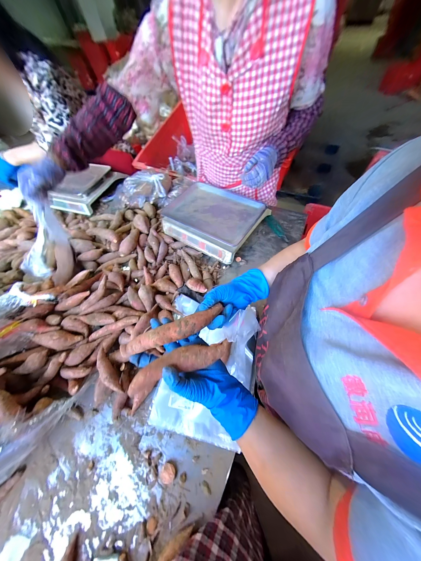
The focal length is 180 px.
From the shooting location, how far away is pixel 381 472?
12.9 centimetres

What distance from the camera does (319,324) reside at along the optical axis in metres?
0.21

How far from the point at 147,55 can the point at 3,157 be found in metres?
0.70

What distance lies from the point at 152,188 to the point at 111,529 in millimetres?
1023

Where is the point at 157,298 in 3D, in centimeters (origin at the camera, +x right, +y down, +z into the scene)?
(-16.2, 5.4, 55.3)

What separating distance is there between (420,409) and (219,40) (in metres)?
0.73

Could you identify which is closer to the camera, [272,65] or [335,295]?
[335,295]

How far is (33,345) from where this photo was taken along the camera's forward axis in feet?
1.57

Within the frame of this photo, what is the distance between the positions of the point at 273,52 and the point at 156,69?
315mm

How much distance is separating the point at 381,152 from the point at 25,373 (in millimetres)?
2283

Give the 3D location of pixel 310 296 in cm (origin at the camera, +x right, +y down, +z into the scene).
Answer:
(12.8, 2.1, 23.1)

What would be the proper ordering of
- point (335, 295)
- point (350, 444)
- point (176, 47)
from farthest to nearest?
point (176, 47) → point (335, 295) → point (350, 444)

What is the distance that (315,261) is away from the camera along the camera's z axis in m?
0.24

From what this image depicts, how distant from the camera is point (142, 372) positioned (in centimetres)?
26.5

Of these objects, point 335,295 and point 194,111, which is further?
point 194,111

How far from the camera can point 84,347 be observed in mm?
477

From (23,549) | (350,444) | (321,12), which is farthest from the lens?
(321,12)

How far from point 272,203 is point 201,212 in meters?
0.37

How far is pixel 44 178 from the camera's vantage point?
46.6 centimetres

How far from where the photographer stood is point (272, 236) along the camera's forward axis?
0.73 meters

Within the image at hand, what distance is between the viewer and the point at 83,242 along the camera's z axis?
27.07 inches

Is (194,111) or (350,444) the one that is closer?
(350,444)

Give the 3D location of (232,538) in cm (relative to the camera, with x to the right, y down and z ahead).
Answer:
(3.9, 45.7, 32.2)
